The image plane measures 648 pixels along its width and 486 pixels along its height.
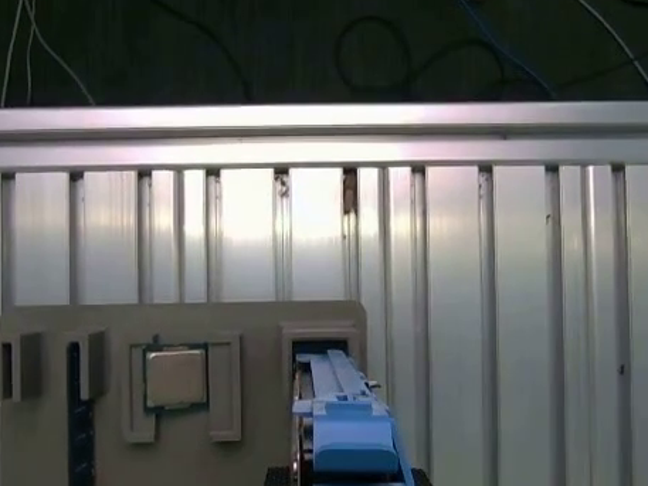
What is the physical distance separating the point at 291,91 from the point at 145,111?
0.900 metres

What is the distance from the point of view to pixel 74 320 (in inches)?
12.22

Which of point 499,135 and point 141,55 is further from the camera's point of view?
point 141,55

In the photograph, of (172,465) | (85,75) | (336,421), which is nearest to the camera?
(336,421)

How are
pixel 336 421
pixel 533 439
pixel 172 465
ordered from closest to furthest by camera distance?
pixel 336 421
pixel 172 465
pixel 533 439

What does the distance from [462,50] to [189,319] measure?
1.077 meters

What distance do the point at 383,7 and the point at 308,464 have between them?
1228 mm

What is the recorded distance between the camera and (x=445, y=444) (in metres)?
0.324

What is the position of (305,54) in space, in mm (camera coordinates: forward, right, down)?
(1202, -40, -394)

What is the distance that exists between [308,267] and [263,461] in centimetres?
11.3

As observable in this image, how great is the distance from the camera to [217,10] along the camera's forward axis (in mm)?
1200

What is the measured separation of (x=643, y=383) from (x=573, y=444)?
0.181 feet

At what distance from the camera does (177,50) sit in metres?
1.191

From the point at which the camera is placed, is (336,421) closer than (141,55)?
Yes

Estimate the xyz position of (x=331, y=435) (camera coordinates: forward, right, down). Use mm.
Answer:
(123, 2, 43)

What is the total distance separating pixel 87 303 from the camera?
0.320 metres

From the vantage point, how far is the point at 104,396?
1.008 feet

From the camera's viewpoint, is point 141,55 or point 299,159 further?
point 141,55

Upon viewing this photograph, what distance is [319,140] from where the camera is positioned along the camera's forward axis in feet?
1.099

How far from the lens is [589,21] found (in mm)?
1243

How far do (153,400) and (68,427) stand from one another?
0.045 m

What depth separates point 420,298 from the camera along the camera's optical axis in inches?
13.10

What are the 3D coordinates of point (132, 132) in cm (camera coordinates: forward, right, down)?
(32.9, -11.2, -6.5)
